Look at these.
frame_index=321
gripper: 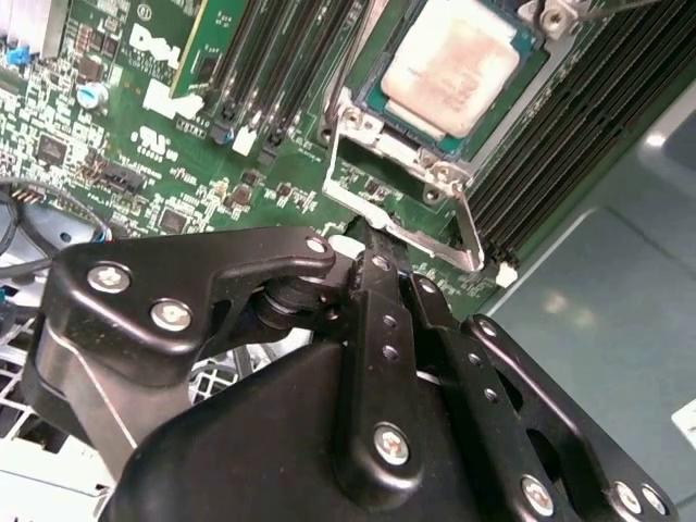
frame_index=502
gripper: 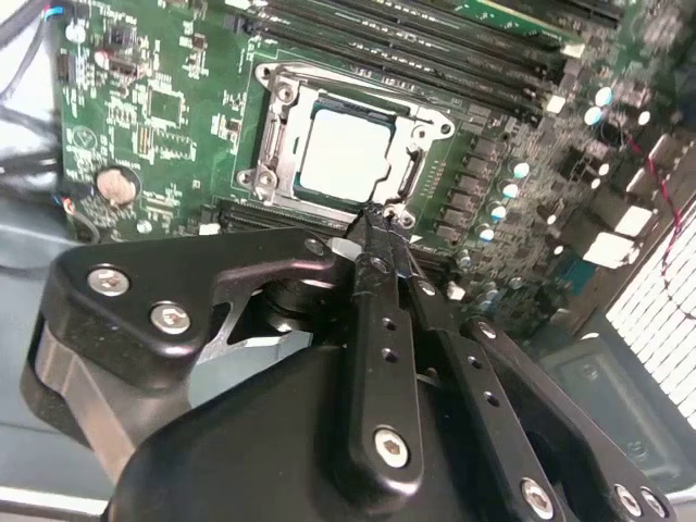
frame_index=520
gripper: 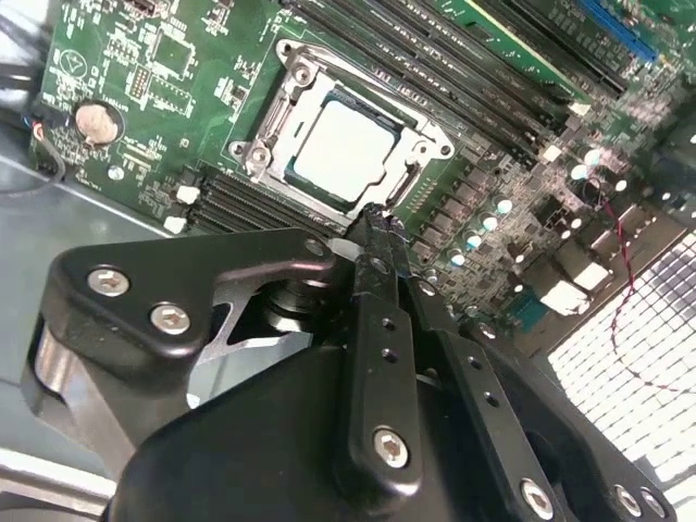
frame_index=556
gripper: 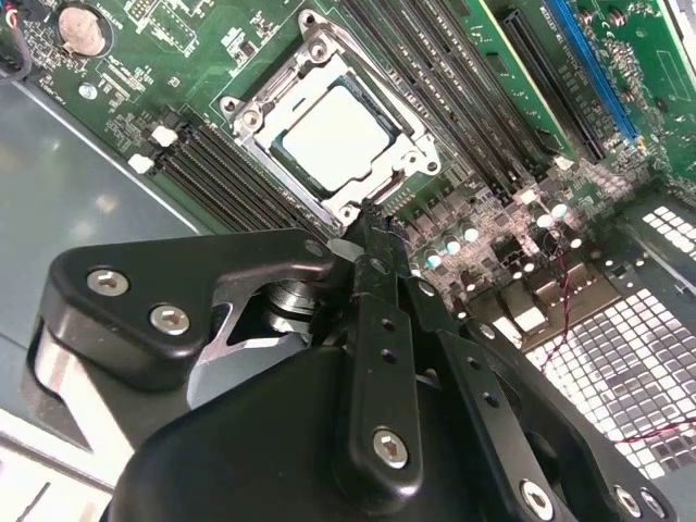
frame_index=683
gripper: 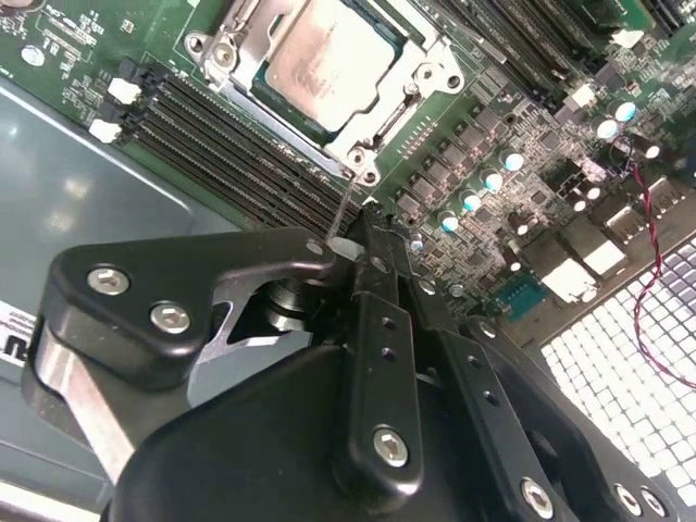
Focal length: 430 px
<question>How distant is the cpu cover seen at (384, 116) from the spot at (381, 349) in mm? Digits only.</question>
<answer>131</answer>
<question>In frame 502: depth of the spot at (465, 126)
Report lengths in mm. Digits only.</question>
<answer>220</answer>
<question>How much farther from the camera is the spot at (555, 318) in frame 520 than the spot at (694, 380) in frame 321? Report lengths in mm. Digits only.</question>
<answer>132</answer>
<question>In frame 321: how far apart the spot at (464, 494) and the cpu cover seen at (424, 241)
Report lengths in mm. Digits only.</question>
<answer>97</answer>
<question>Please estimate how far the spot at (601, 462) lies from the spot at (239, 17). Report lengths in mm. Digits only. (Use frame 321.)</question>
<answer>172</answer>
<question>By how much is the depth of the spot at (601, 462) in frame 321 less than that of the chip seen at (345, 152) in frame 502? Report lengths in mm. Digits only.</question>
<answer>134</answer>
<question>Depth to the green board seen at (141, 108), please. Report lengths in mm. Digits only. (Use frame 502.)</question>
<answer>216</answer>
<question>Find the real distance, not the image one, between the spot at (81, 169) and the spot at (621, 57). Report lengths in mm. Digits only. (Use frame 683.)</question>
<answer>241</answer>
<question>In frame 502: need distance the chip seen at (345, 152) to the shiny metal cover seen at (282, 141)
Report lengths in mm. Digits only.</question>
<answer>32</answer>
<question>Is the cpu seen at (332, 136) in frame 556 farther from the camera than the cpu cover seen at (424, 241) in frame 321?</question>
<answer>yes</answer>
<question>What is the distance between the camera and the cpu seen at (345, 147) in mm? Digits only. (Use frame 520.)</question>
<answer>218</answer>
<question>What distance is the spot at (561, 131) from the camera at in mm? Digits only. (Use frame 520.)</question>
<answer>204</answer>
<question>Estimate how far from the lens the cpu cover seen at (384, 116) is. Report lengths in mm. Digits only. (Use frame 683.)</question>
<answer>187</answer>
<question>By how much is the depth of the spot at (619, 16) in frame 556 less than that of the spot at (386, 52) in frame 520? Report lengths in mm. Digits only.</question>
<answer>50</answer>
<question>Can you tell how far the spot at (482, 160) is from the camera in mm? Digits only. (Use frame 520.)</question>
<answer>230</answer>
